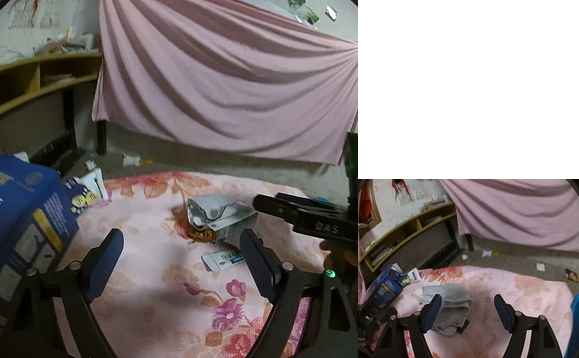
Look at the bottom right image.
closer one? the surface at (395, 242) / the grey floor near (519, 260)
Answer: surface at (395, 242)
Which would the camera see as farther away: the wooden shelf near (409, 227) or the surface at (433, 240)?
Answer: surface at (433, 240)
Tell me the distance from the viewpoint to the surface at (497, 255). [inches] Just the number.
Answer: 40.6
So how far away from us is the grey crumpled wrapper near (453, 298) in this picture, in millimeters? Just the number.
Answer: 145
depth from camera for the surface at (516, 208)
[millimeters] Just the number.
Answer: 536
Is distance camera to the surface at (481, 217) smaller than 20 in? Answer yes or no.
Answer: no
